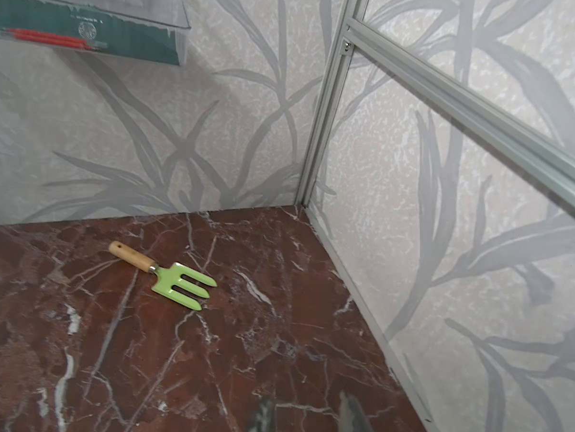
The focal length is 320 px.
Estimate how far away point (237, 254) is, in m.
0.652
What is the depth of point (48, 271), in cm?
52.5
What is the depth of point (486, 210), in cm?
42.5
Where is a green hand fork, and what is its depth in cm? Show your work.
Pixel: (171, 275)
Edges: (108, 249), (208, 297)
Apparent span = sqrt((208 - 108)^2 + (297 - 249)^2) = 111 px
Real span: about 18.9 cm
Distance = focal length * real span / apparent span = 320 * 18.9 / 111 = 54.5 cm
